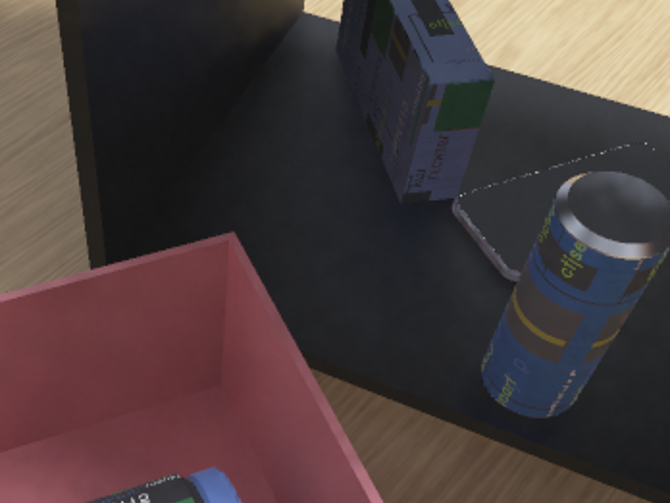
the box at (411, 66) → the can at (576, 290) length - 199 millimeters
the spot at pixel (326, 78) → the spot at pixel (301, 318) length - 229 millimeters
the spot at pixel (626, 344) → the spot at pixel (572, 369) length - 95 millimeters
